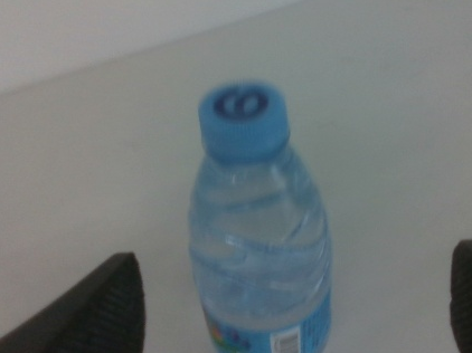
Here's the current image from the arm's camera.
Prompt: whats the distance gripper tips -> the bottle
Use inches.
Response: 4 inches

